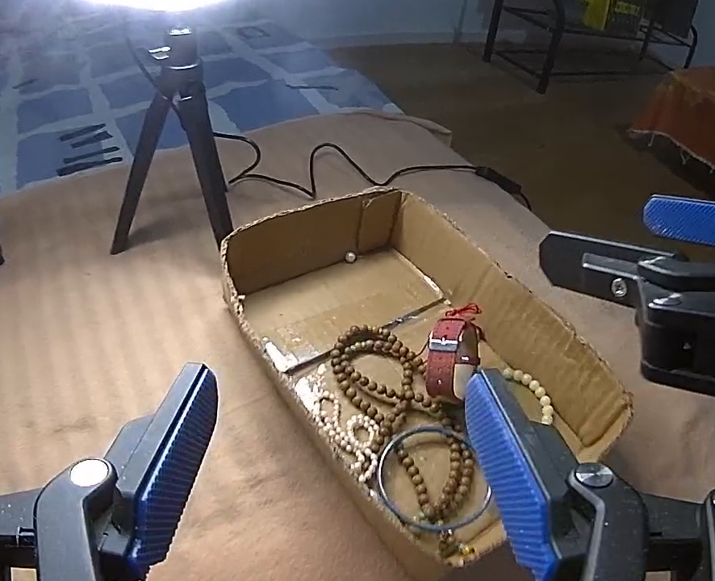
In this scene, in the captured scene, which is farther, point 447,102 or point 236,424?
point 447,102

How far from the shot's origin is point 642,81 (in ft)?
6.82

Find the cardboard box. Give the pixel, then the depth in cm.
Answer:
[570,341], 31.3 cm

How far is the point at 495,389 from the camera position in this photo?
109 mm

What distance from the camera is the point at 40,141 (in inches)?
21.04

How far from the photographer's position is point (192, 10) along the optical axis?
0.28m

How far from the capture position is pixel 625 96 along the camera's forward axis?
1.84m

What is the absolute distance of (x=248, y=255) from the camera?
357mm

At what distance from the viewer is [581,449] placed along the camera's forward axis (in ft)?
1.02

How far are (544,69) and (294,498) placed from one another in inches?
70.16

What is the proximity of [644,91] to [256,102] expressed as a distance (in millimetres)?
2122

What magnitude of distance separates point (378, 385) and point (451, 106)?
1348mm

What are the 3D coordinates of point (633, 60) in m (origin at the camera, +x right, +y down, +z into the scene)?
(1.616, -1.287, 2.331)

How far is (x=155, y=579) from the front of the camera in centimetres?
22.7

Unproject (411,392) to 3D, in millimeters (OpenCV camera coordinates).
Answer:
(36, 68, 324)

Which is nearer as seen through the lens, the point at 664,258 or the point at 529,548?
the point at 529,548

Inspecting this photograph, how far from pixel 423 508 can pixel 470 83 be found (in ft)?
5.46

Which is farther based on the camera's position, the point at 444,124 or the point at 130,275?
the point at 444,124
